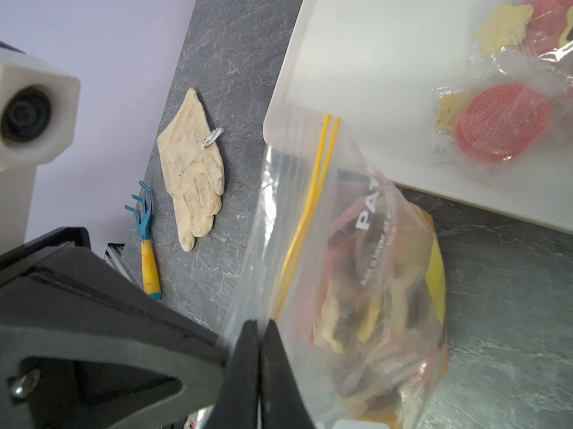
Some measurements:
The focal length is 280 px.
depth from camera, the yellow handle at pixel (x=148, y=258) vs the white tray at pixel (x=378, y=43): farther
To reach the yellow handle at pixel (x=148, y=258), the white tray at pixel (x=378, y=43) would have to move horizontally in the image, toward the left.
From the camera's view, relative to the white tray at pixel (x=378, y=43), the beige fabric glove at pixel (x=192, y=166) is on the left.
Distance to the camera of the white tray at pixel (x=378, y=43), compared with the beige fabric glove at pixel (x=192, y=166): closer.
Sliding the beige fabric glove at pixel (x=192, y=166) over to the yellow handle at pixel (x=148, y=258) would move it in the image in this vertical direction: down.
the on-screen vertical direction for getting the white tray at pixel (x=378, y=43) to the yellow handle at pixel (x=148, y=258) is down
